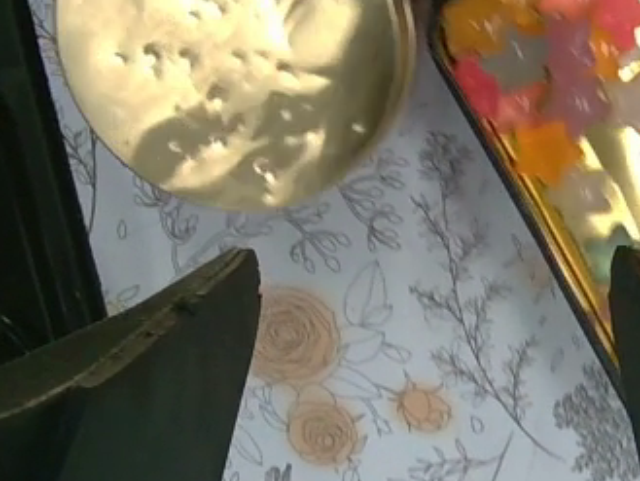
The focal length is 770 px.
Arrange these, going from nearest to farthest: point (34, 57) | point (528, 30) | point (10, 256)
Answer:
1. point (528, 30)
2. point (34, 57)
3. point (10, 256)

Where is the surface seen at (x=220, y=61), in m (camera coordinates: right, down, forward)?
(-0.023, -0.041, 0.179)

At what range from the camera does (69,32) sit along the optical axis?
184mm

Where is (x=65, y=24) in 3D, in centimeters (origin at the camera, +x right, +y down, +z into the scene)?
(-5.9, -5.0, 18.4)

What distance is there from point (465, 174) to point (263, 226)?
0.072 m

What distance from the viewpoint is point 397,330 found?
0.276 metres

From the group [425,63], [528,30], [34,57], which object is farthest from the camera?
[34,57]

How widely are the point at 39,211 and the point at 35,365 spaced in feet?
0.661

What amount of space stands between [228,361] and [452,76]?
10.2 centimetres

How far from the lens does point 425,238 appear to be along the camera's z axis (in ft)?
0.857

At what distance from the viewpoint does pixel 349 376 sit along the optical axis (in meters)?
0.286

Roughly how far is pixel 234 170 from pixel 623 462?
188mm

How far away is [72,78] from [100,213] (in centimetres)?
9.8

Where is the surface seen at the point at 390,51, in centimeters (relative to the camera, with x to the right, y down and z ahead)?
(1.6, -4.3, 17.0)

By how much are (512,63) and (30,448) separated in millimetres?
182

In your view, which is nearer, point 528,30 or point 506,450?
point 528,30

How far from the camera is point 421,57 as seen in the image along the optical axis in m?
0.240

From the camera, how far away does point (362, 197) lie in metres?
0.260

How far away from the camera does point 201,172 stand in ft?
0.628

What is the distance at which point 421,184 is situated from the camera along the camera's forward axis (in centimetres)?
25.4

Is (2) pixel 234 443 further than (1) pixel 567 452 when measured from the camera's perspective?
Yes

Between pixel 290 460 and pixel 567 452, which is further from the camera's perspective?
pixel 290 460

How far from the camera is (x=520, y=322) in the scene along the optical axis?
265 millimetres
